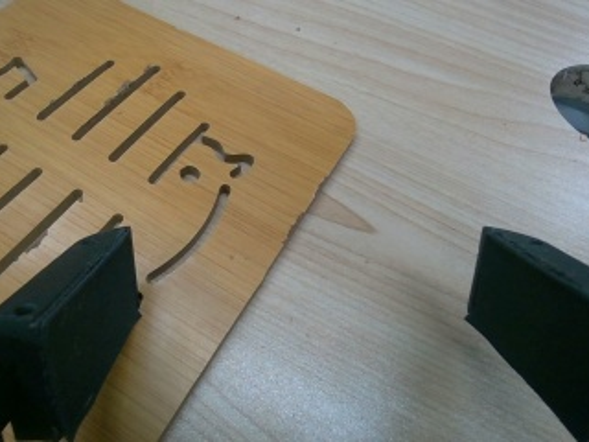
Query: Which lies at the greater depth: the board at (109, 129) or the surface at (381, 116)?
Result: I think the surface at (381, 116).
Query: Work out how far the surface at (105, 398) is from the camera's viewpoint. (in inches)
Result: Somewhere near 3.4 in.
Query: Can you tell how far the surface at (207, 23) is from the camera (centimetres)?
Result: I'd estimate 16.1 cm.
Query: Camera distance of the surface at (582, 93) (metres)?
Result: That's 0.173 m.
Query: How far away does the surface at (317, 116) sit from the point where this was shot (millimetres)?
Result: Maybe 138 mm.
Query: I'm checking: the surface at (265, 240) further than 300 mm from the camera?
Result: No.
